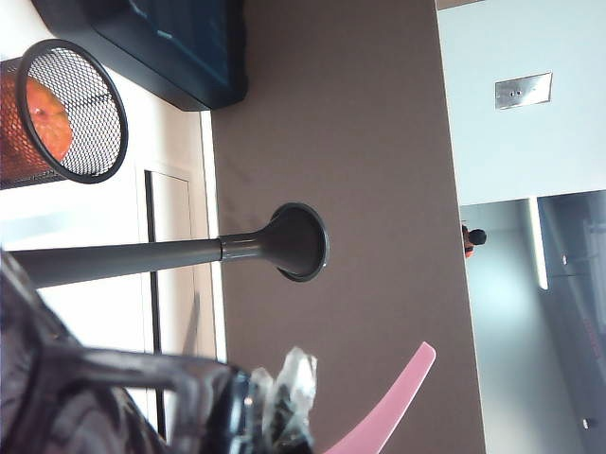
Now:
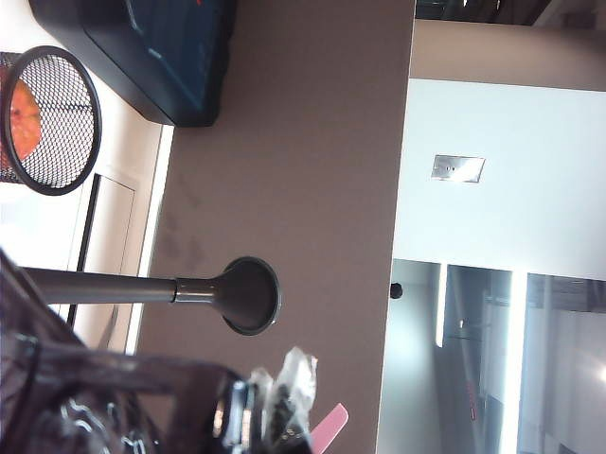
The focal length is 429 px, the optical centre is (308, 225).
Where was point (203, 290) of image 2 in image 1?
[249, 244]
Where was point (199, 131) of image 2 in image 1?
[234, 110]
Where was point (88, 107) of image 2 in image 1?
[108, 95]
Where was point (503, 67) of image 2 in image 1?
out of view
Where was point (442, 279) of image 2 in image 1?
[534, 216]
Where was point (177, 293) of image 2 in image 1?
[223, 250]
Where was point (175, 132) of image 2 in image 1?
[212, 117]
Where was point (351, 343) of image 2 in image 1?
[430, 285]
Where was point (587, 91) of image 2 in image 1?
out of view
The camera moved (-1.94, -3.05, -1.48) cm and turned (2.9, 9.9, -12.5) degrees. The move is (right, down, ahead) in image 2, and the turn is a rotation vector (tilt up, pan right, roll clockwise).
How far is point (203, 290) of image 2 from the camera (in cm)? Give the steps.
Same point in image 1: (249, 244)
Lens distortion: small
Without the rotation = (249, 244) rotated by (-2.9, -9.9, 12.5) degrees = (166, 245)
Parallax in y = 245 - 290 = -45 px
Pixels from centre = 245 - 225 = 20 px
Depth = (focal length * move down - pixels from centre * move ahead) / parallax = (429 * (-3.05) - 20 * (-1.48)) / (-45) = (-1308.45 - (-29.6)) / (-45) = -1278.85 / (-45) = 28.4 cm
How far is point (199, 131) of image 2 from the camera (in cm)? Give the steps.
Same point in image 1: (234, 110)
Lens distortion: small
Without the rotation = (234, 110) rotated by (-2.9, -9.9, 12.5) degrees = (182, 107)
Parallax in y = 107 - 131 = -24 px
Pixels from centre = 107 - 225 = -118 px
Depth = (focal length * move down - pixels from centre * move ahead) / parallax = (429 * (-3.05) - (-118) * (-1.48)) / (-24) = (-1308.45 - 174.64) / (-24) = -1483.09 / (-24) = 61.8 cm
